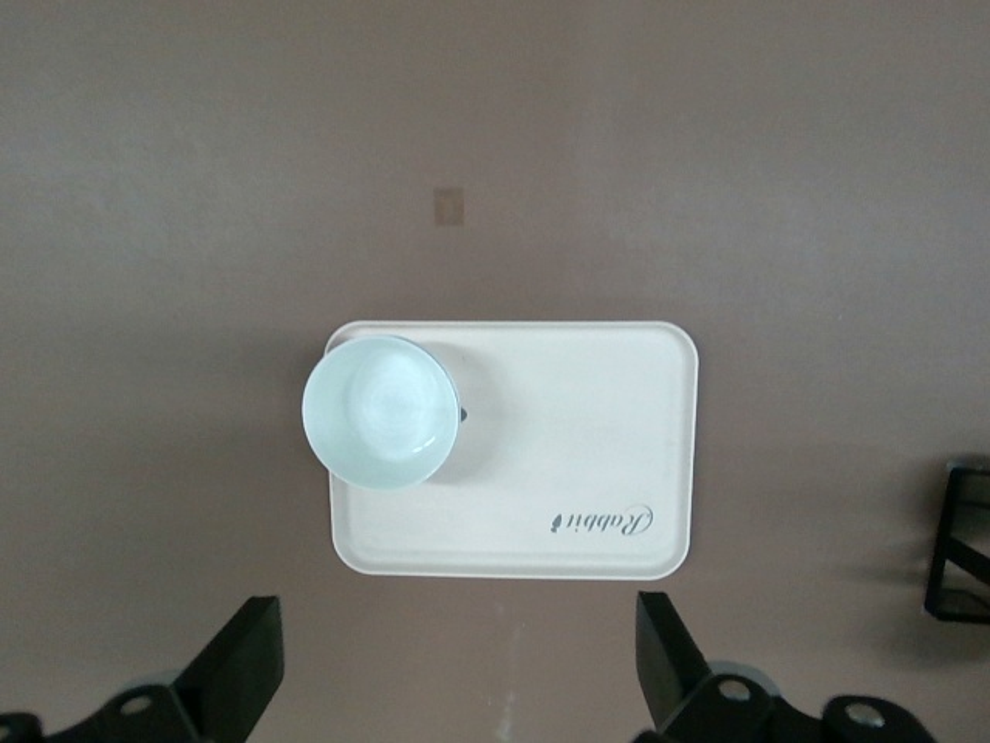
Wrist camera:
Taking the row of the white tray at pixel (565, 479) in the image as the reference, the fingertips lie below it.
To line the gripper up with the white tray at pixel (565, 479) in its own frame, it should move 6.5 centimetres right and 5.3 centimetres down.
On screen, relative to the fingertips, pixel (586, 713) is lower.
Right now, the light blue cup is 34.0 centimetres from the gripper tips.
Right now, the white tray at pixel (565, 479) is 35.0 centimetres from the gripper tips.
